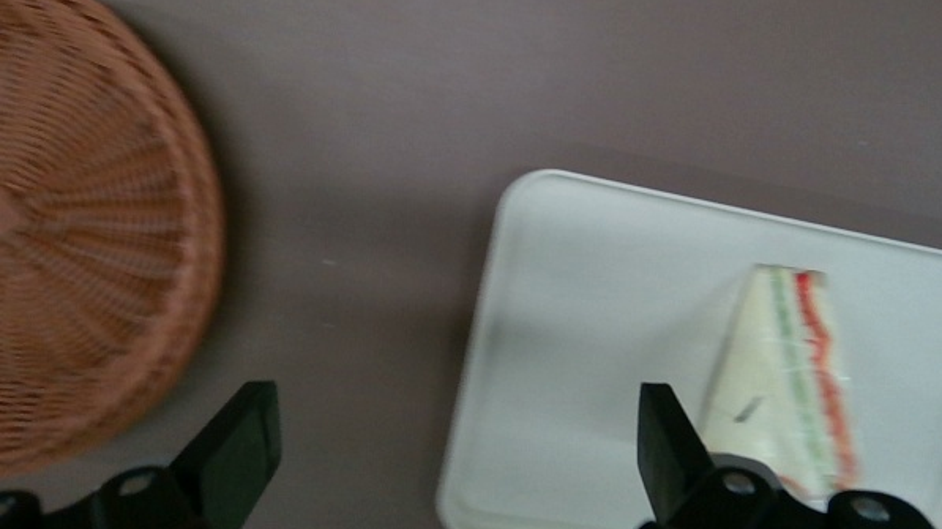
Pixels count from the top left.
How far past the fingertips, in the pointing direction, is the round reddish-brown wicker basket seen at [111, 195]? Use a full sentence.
The remaining forward travel before the fingers are even with the round reddish-brown wicker basket seen at [111, 195] is 21.4 centimeters.
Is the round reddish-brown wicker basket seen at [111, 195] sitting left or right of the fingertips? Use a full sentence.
To bring the tool in line with the round reddish-brown wicker basket seen at [111, 195], nudge it left.
